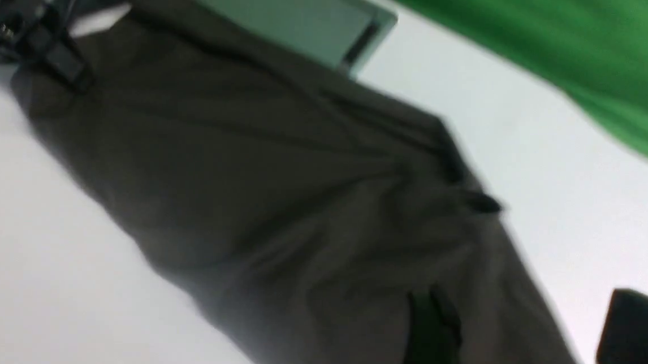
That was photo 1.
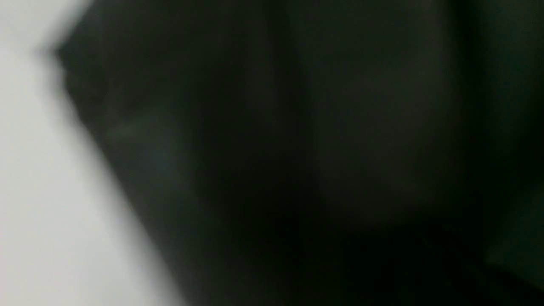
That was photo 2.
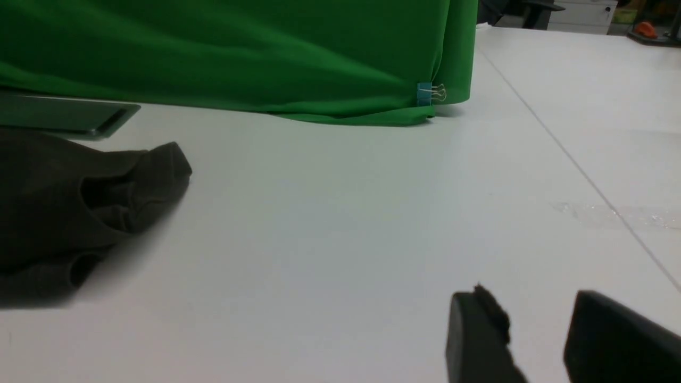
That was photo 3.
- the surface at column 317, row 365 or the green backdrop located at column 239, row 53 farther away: The green backdrop located at column 239, row 53
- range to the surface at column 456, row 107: 74 cm
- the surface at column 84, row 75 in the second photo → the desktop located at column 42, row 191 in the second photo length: 6 cm
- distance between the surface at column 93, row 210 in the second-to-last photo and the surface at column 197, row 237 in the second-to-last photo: 5 cm
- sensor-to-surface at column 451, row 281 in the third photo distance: 39 cm
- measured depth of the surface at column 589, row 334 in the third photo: 10 cm
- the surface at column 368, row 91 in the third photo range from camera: 67 cm
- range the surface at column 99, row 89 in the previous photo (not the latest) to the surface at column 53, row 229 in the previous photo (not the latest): 7 cm
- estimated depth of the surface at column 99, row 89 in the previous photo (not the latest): 19 cm
